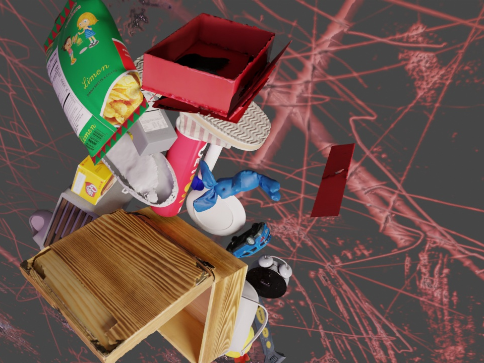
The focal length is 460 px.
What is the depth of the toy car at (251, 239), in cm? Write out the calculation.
Endpoints: (231, 253), (269, 228)
Actual size ≈ 9.7 cm
Apparent size = √((269 − 231)² + (253 − 228)²) = 45 px
Distance = focal length × actual size ÷ apparent size = 460 × 9.7 ÷ 45 = 99.2 cm
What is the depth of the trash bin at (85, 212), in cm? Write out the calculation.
Endpoints: (38, 243), (131, 195)
Actual size ≈ 24.0 cm
Apparent size = √((131 − 38)² + (243 − 195)²) = 105 px
Distance = focal length × actual size ÷ apparent size = 460 × 24.0 ÷ 105 = 105.1 cm
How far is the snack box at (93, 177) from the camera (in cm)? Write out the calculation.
Endpoints: (102, 161), (75, 193)
Actual size ≈ 8.7 cm
Apparent size = √((102 − 75)² + (193 − 161)²) = 42 px
Distance = focal length × actual size ÷ apparent size = 460 × 8.7 ÷ 42 = 95.3 cm
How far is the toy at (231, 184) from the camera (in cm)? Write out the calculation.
Endpoints: (192, 186), (279, 184)
Actual size ≈ 16.6 cm
Apparent size = √((279 − 192)² + (186 − 184)²) = 87 px
Distance = focal length × actual size ÷ apparent size = 460 × 16.6 ÷ 87 = 87.8 cm
